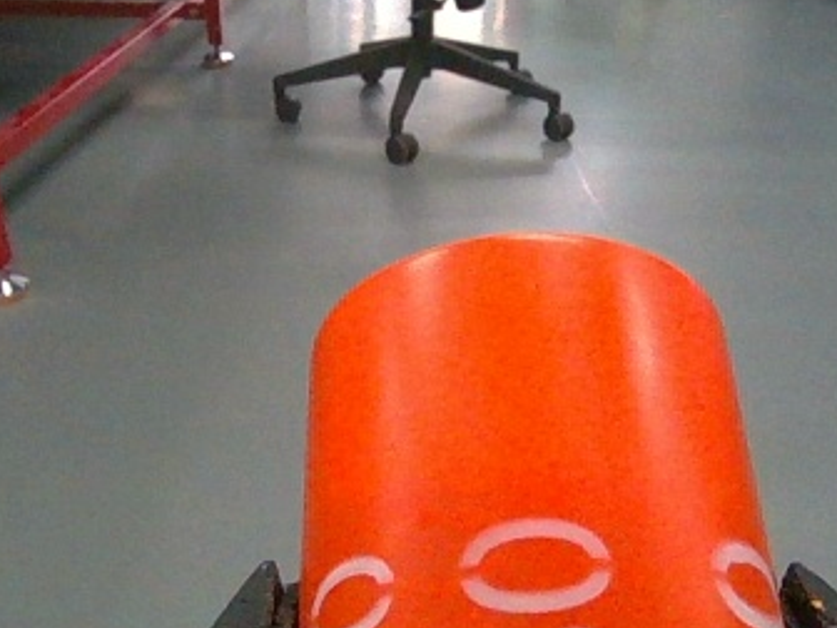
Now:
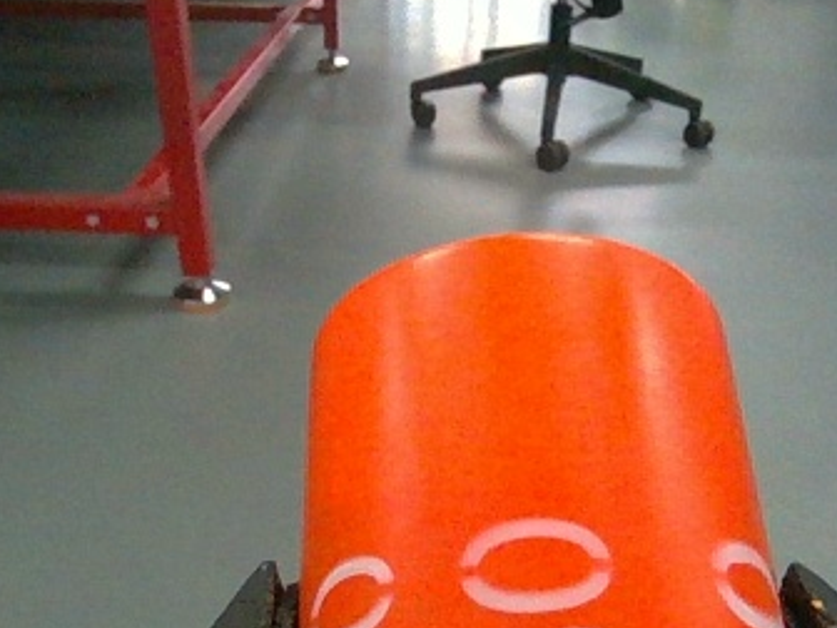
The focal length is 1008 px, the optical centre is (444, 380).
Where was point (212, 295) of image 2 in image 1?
[10, 288]
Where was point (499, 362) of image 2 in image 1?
moved
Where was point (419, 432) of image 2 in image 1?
moved
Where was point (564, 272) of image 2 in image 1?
moved
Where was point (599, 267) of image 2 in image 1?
moved
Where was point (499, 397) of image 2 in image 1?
moved
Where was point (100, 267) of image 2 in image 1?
out of view
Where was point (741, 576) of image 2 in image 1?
on the gripper
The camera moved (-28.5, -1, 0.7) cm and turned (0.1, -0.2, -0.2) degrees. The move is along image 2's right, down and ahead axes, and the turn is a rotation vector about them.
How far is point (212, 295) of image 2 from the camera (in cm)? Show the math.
Match in image 1: (10, 288)
Lens distortion: small
With the camera's turn undone = (10, 288) rotated by (-0.1, 0.2, 0.2) degrees = (15, 288)
Disparity in x = 15 - 212 = -197 px
Pixels from centre = 15 - 444 = -429 px
Depth = (focal length * move right - pixels from centre * move ahead) / disparity = (1008 * (-28.5) - (-429) * 0.7) / (-197) = (-28728 - (-300.3)) / (-197) = -28427.7 / (-197) = 144.3 cm
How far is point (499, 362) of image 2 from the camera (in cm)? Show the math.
Match in image 1: it moved, so can't triangulate
Depth ≈ 8.8 cm
